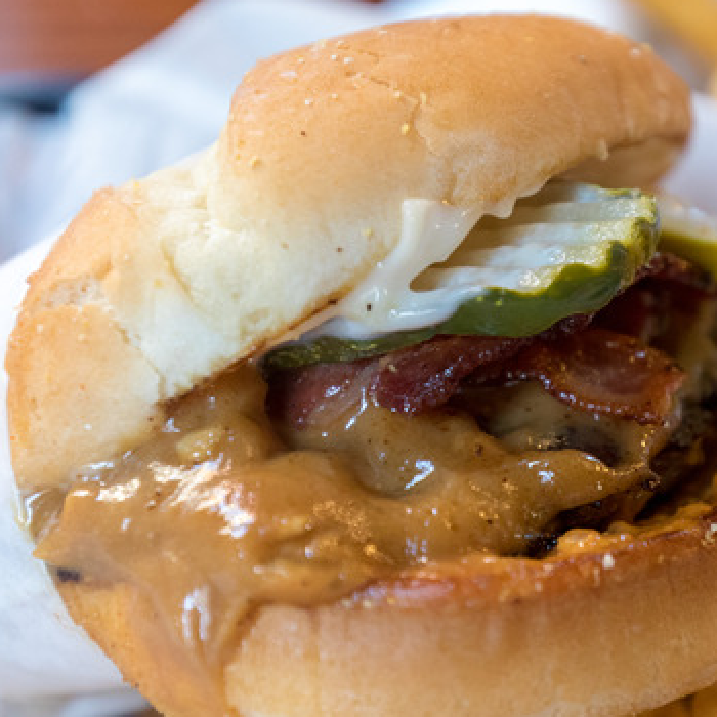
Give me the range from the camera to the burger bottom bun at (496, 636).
202 mm
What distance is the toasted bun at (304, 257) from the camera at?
205 mm
